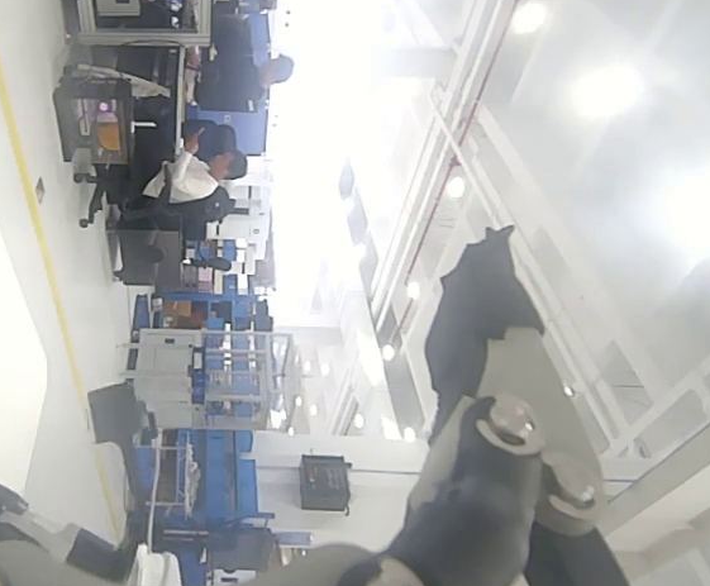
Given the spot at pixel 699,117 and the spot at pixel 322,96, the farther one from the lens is the spot at pixel 322,96.
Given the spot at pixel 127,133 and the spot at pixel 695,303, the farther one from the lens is the spot at pixel 695,303.
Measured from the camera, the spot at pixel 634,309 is 5.2 m away.
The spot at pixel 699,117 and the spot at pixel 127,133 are 3.7 m apart.
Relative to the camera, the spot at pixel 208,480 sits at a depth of 5.3 m.
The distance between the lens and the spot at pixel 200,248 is 5.2 m.
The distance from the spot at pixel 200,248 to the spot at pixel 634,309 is 3.5 m.
